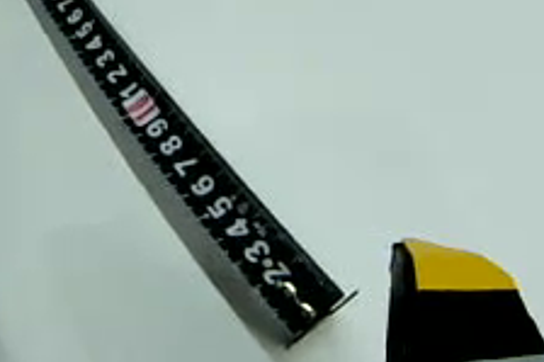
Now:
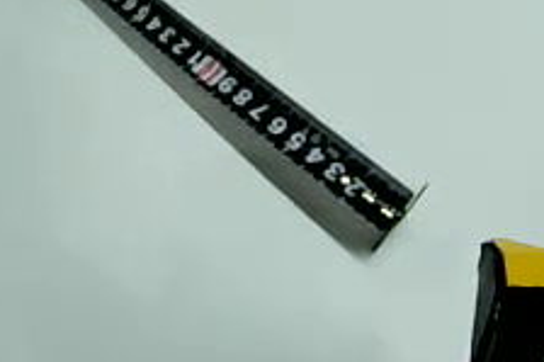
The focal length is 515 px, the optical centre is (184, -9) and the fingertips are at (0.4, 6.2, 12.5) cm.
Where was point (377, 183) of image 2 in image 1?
[303, 273]
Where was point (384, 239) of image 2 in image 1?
[303, 337]
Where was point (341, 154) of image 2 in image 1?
[268, 231]
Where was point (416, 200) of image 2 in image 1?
[344, 302]
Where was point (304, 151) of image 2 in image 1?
[227, 221]
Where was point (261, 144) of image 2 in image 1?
[179, 206]
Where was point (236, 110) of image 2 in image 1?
[160, 161]
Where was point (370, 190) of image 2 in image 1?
[294, 280]
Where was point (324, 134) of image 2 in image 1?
[252, 205]
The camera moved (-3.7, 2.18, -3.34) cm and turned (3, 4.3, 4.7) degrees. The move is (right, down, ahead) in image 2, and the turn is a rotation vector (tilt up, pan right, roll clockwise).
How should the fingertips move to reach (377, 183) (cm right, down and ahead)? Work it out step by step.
Match in image 1: (303, 273)
Lens distortion: too large to triangulate
Depth ~ 17.0 cm
Right of the camera ~ 7.1 cm
Down from the camera ~ 7.0 cm
From the fingertips = (right, down, depth) - fingertips = (7.1, 7.0, 17.0) - (0.4, 6.2, 12.5) = (6.7, 0.8, 4.5) cm
Between the fingers? no
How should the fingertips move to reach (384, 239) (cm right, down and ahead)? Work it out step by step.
Match in image 1: (303, 337)
Lens distortion: too large to triangulate
Depth ~ 15.7 cm
Right of the camera ~ 7.1 cm
Down from the camera ~ 8.7 cm
From the fingertips = (right, down, depth) - fingertips = (7.1, 8.7, 15.7) - (0.4, 6.2, 12.5) = (6.7, 2.5, 3.2) cm
Between the fingers? no
